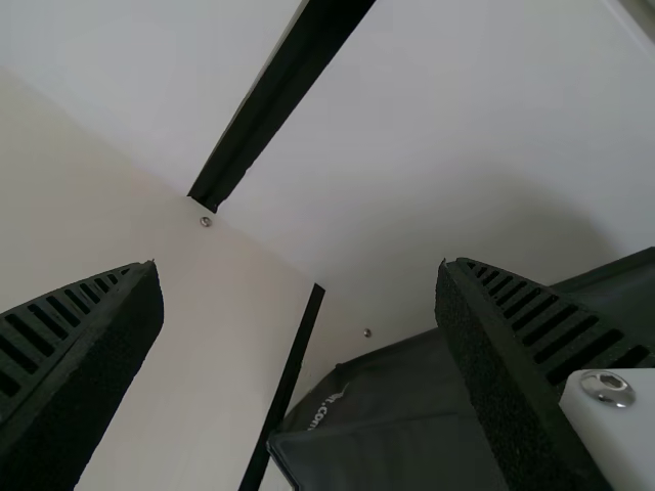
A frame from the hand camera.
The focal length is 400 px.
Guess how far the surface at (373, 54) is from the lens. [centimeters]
32.0 cm
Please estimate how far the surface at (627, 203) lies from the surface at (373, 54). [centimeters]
26.2 cm
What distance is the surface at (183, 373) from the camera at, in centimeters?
38.1 cm
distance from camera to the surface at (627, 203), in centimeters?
35.7 cm
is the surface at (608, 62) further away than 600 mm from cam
no
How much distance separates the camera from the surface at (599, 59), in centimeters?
28.5 cm
